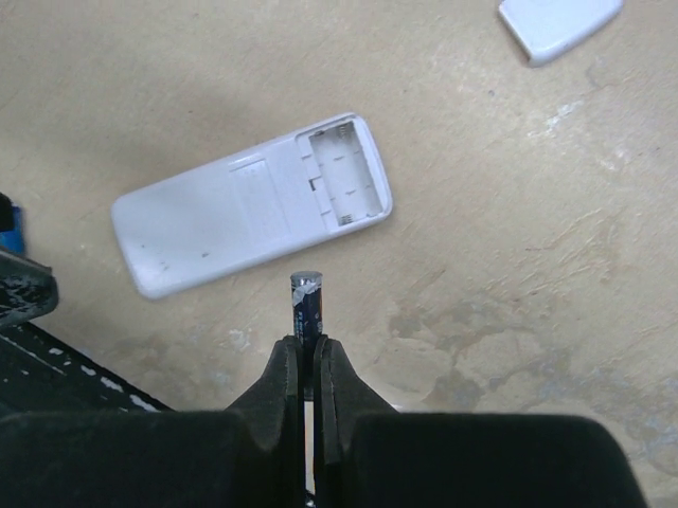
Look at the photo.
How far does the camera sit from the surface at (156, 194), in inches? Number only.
8.5

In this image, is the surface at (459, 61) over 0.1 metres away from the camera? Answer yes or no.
Yes.

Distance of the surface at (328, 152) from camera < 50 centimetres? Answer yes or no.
Yes.

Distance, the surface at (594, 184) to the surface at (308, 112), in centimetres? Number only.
14.6

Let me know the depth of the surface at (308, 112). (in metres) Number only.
0.231

